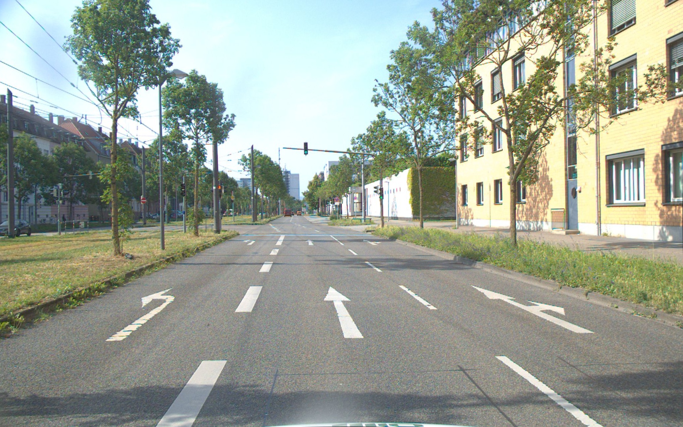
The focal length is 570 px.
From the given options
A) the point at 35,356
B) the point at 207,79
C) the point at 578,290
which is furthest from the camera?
the point at 207,79

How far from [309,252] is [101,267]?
8675mm

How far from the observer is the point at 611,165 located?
24495 mm

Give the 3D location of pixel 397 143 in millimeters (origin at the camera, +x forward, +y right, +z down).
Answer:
(32109, 2818, -3516)

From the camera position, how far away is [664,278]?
10.2 metres

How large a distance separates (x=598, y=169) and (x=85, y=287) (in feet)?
70.9

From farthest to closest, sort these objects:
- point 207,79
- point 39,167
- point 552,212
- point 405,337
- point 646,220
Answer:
point 39,167
point 207,79
point 552,212
point 646,220
point 405,337

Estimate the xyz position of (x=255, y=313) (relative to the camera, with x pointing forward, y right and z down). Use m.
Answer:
(8.47, -1.34, 1.45)

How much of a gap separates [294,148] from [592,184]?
21.2 m

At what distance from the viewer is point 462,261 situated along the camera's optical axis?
1717 cm

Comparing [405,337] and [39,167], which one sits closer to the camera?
[405,337]

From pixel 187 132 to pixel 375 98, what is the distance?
10.3 m

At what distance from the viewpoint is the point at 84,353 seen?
242 inches

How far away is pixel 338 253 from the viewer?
2041 cm

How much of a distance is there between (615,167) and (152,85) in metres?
18.7

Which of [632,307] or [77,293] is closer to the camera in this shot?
[632,307]

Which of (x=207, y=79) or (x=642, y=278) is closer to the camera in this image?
(x=642, y=278)

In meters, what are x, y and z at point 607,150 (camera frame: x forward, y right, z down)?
(24.32, 11.03, -2.39)

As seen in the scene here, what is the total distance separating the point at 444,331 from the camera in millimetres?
7228

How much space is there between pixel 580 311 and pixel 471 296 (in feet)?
6.63

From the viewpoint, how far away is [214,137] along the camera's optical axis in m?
34.8

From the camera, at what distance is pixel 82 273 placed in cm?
1251

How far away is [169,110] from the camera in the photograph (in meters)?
30.0
